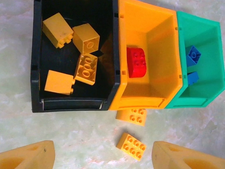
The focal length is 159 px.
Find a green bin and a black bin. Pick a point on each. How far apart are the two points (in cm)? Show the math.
Green bin: at (210, 53), depth ~ 34.2 cm
Black bin: at (37, 53), depth ~ 19.3 cm
Difference across the image ~ 31.8 cm
Depth difference = 34.2 - 19.3 = 14.9 cm
Total distance = sqrt(difference across the image**2 + depth difference**2) = sqrt(31.8**2 + 14.9**2) = 35.1 cm
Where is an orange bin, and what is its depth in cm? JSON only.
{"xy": [150, 28], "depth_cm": 33.5}
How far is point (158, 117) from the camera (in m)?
0.347
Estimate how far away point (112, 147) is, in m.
0.301
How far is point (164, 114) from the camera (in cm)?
35.4
